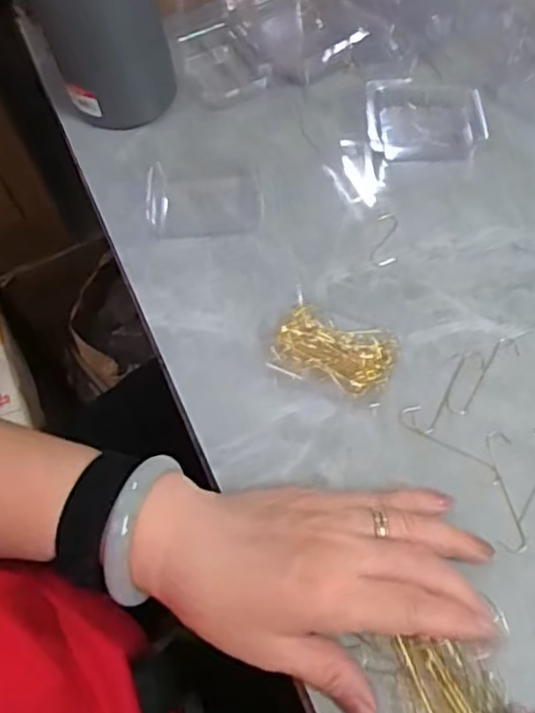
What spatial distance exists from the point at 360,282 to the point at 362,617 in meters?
0.207

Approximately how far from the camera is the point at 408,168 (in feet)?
1.519

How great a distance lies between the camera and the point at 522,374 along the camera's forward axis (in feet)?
1.252

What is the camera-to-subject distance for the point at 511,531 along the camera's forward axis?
1.129 ft

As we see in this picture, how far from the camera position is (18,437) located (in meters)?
0.346

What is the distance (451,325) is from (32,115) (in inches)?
33.20

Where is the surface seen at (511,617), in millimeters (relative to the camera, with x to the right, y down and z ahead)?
(121, 125, 328)

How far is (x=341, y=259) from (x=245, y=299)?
7.1 centimetres

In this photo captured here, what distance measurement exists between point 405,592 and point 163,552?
0.109 m

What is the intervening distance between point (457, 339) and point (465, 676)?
0.179 metres

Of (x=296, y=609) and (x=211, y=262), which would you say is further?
(x=211, y=262)

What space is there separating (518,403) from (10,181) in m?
0.606

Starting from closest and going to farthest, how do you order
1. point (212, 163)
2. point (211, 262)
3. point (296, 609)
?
point (296, 609) → point (211, 262) → point (212, 163)

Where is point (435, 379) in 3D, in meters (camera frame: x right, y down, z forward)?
(0.102, 0.012, 0.384)

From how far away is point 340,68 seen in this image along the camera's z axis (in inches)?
19.74

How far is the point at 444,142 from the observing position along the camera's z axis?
46.7cm

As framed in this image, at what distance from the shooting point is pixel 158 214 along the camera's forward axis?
0.453m

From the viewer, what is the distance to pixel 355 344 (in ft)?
1.287

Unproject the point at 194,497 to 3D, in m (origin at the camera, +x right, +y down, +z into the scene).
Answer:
(-0.034, 0.066, 0.333)

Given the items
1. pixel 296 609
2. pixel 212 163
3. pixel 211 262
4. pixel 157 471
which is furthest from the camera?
pixel 212 163

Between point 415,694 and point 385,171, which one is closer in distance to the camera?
point 415,694

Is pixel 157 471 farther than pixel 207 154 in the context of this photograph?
No

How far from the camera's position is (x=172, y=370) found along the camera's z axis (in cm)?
40.6
